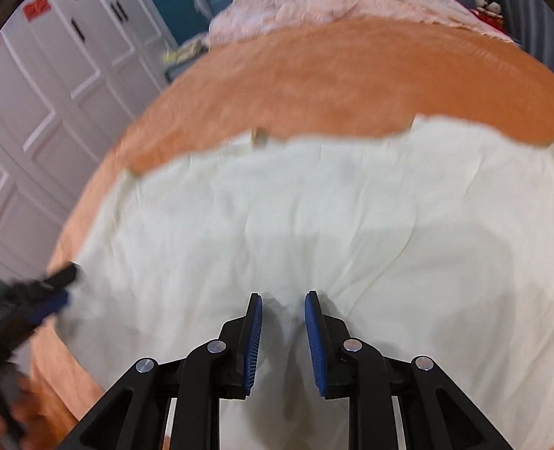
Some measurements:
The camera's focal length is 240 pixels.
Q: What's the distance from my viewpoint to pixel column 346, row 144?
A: Looks like 194 millimeters.
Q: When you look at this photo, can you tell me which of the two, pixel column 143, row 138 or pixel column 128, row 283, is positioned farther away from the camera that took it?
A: The more distant is pixel column 143, row 138.
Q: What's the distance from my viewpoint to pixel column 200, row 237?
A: 159 millimeters from the camera.
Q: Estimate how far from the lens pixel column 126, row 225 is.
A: Close to 199 millimeters.
